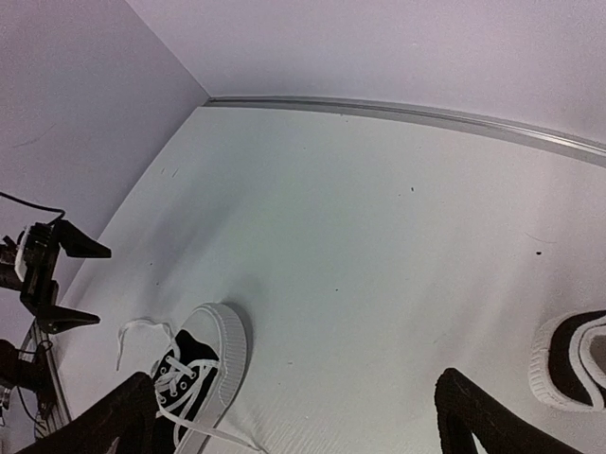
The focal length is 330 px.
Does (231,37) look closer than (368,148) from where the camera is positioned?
No

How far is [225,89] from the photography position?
728 mm

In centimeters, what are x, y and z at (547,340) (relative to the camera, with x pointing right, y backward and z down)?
(17.5, -17.1, 7.9)

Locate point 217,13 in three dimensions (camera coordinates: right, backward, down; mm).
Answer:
(-141, -487, -383)

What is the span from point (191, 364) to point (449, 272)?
0.905 feet

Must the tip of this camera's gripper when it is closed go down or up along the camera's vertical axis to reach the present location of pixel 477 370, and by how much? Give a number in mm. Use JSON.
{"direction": "down", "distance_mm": 67}

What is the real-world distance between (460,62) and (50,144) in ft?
2.611

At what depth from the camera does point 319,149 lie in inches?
17.93

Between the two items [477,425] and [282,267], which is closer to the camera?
[477,425]

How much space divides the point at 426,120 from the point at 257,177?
261mm

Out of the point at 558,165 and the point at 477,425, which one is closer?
the point at 477,425

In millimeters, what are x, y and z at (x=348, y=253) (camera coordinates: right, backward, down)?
(57, -346, 27)

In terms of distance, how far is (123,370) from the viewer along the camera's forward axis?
0.425m

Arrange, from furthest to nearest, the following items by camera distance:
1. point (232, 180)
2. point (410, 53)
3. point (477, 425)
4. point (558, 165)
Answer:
point (232, 180) > point (410, 53) > point (558, 165) > point (477, 425)

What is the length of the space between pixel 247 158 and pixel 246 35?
226 mm

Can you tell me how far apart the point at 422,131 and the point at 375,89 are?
0.117 m

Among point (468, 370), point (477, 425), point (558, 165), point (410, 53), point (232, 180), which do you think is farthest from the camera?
point (232, 180)

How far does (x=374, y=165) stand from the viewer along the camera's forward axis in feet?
1.279

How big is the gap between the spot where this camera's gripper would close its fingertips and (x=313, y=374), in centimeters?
22.0

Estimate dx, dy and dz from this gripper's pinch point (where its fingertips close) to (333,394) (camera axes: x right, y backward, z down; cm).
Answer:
(3.3, -18.0, 10.4)

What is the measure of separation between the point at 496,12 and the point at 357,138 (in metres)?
0.246

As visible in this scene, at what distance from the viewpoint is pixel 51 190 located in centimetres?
60.7

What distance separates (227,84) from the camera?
70.3 centimetres

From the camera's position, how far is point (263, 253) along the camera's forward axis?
0.407 meters

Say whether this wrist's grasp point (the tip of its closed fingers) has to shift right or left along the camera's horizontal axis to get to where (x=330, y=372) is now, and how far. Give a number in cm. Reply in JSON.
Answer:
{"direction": "right", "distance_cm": 3.1}

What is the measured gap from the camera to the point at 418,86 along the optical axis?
0.392 m

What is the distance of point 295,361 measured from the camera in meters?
0.310
